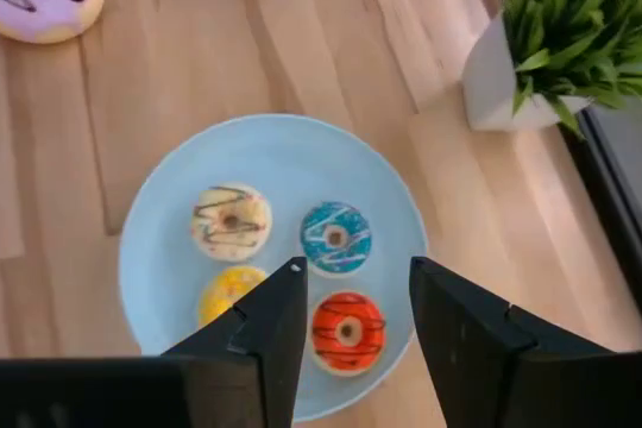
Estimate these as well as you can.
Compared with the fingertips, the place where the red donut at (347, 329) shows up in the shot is lower.
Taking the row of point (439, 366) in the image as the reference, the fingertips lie above it.
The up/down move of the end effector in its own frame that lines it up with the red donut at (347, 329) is 90 millimeters down.
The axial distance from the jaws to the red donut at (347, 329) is 96 millimeters.
